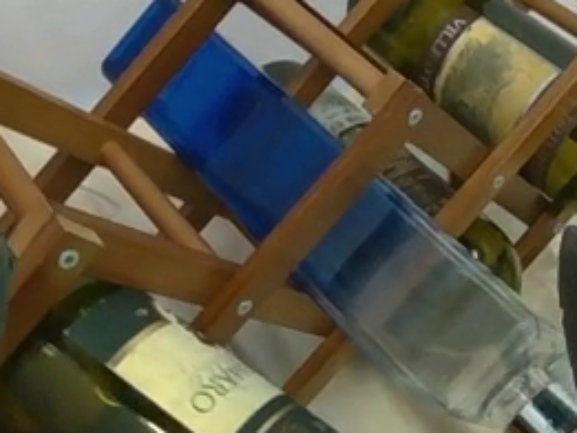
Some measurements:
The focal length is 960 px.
Input: How much more distant than pixel (454, 350) is pixel (529, 104)?
Output: approximately 3.7 inches
Input: How much more distant than pixel (456, 367) is pixel (469, 206)?
Output: approximately 3.0 inches
Input: How much more distant than pixel (447, 89) is pixel (51, 12)?
Output: approximately 5.6 inches
Input: Looking at this photo, what's the depth of pixel (469, 113)?
Output: approximately 20.6 inches
